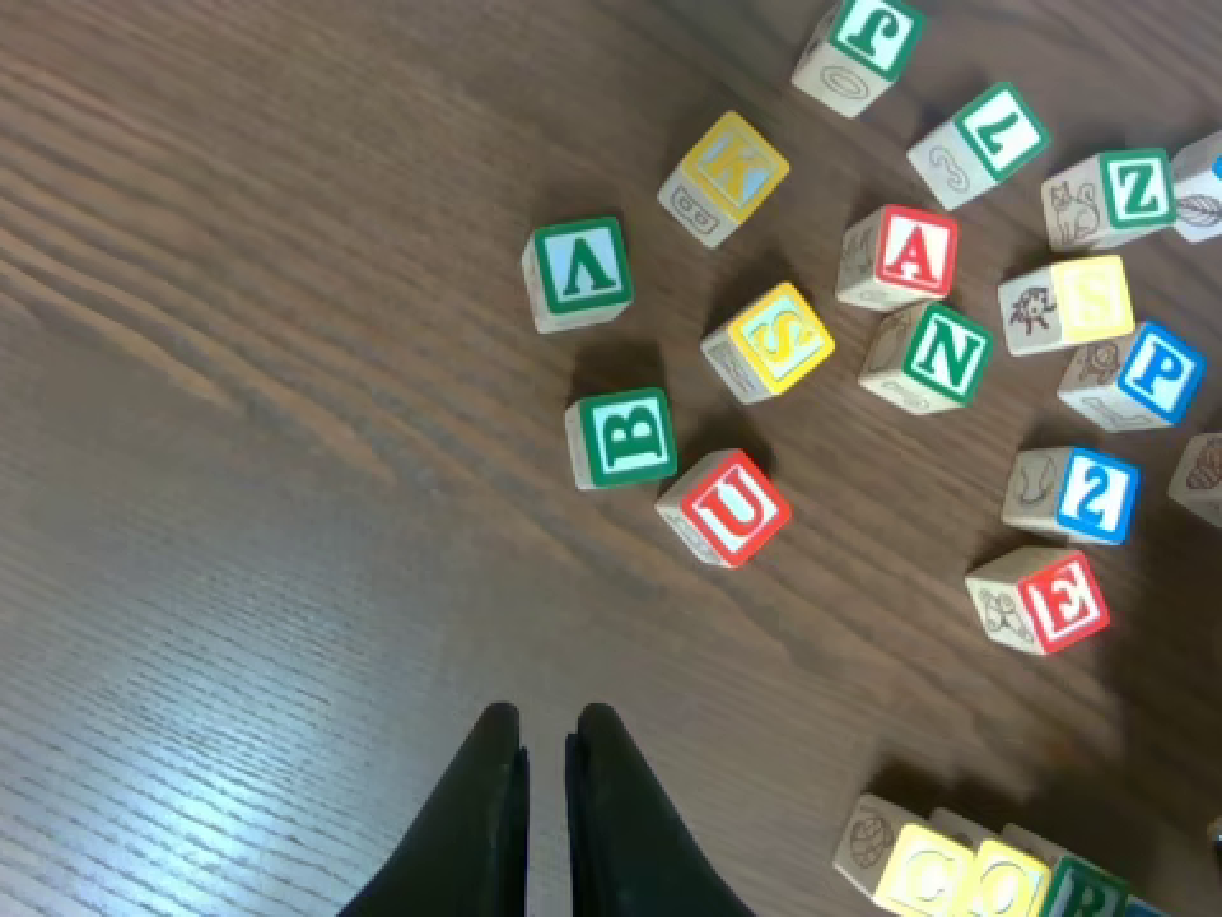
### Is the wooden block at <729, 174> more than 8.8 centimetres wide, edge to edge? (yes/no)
no

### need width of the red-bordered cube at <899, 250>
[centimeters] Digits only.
3.8

